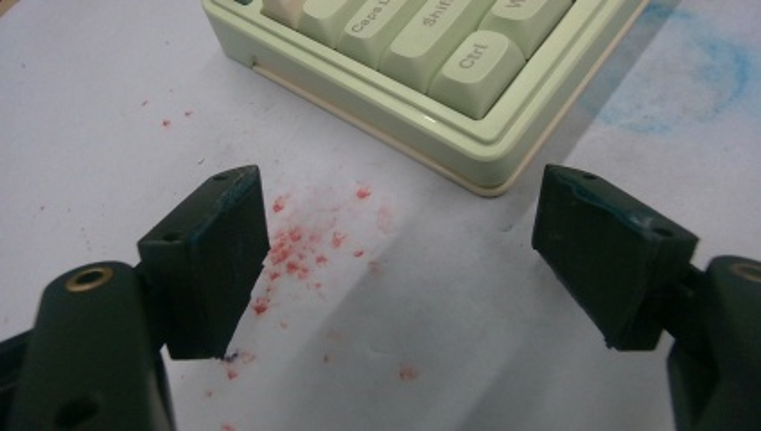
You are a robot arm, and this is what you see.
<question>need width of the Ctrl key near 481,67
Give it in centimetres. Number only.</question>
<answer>2.2</answer>
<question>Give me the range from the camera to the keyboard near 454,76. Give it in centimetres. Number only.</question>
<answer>10.3</answer>
